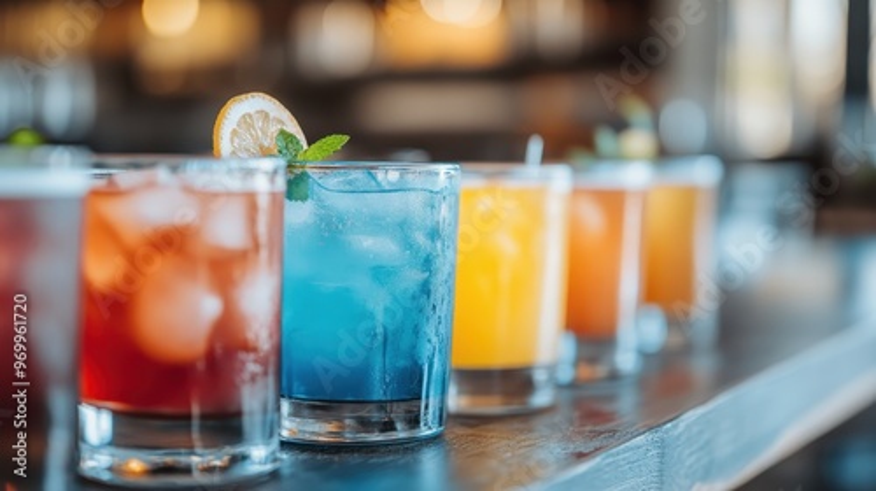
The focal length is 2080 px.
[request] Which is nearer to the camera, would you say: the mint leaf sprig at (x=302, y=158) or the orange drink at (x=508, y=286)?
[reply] mint leaf sprig
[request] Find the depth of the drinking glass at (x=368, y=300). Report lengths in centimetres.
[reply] 76.3
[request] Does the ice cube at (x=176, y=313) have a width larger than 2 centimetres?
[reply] Yep
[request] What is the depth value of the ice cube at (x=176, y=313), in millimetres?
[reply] 698
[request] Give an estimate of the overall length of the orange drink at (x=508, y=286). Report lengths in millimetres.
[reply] 104
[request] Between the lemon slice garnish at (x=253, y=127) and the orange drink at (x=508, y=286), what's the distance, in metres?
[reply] 0.175
